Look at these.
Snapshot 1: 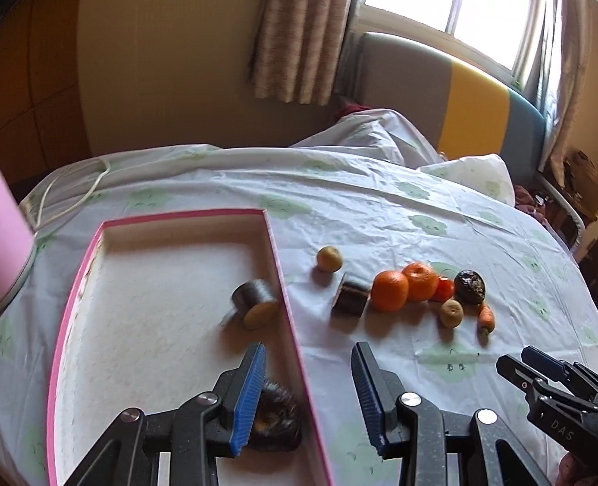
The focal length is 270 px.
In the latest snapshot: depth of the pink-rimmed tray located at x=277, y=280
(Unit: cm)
Around 21.4 cm

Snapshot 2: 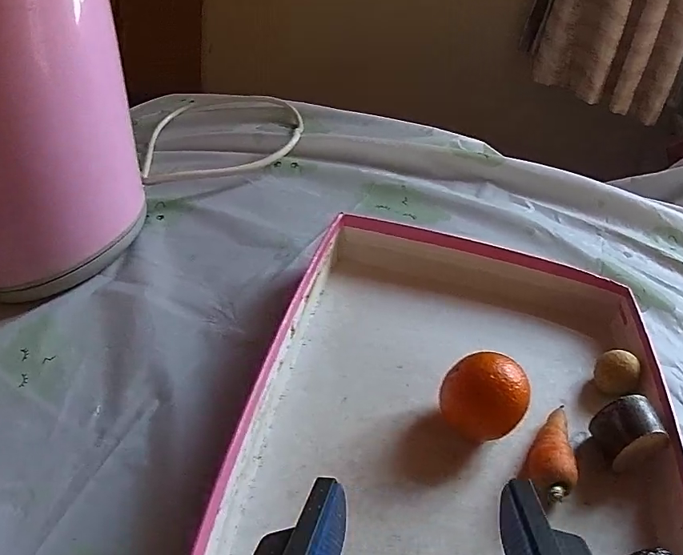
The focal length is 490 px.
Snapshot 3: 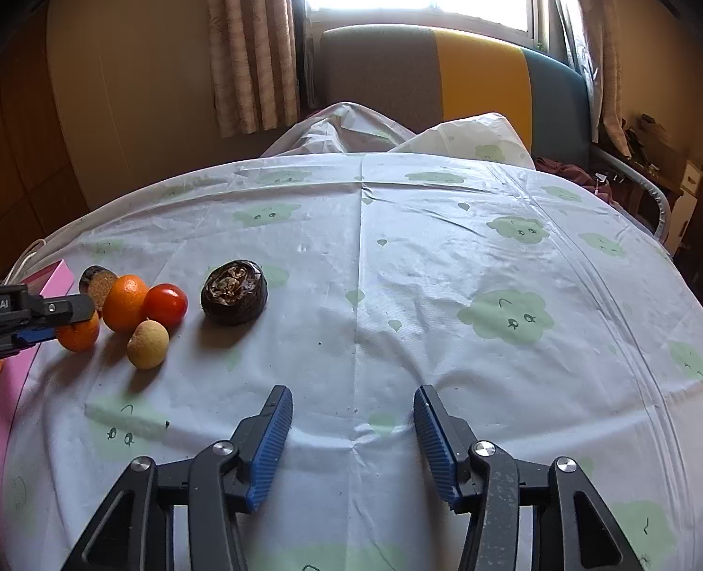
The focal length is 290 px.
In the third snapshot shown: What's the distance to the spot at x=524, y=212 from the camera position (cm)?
Around 25.5 cm

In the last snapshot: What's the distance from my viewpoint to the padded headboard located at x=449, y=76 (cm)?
Around 76.6 cm

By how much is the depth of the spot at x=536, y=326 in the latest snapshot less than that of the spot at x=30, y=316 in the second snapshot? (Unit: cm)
11.7 cm

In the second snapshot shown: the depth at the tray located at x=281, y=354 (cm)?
Around 21.3 cm

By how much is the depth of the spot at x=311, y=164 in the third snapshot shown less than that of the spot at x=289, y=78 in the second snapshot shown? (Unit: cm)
111.3 cm

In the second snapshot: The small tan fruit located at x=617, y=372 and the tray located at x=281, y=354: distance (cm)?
Around 16.9 cm

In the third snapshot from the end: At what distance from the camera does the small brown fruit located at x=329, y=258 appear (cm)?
Around 25.4 cm

